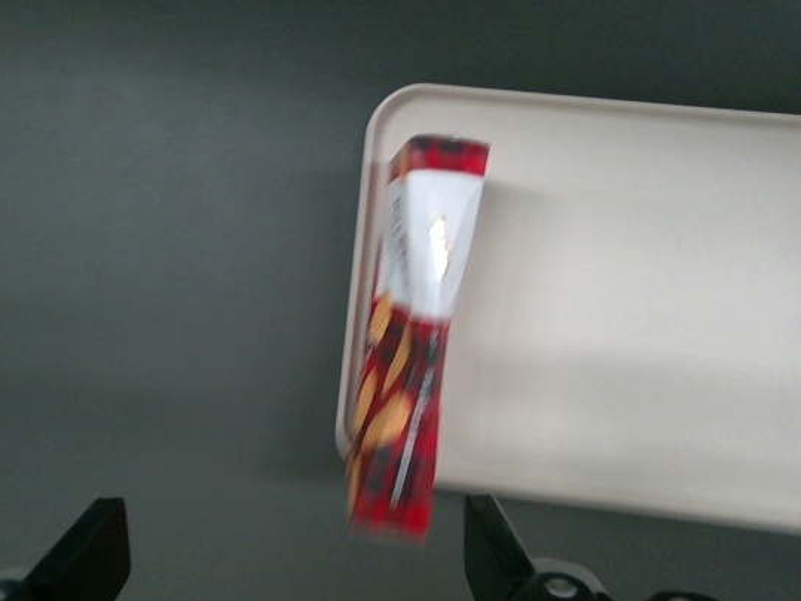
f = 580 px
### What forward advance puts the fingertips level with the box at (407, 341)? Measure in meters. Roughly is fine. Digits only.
0.15

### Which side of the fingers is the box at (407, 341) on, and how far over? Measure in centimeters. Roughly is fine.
right: 5

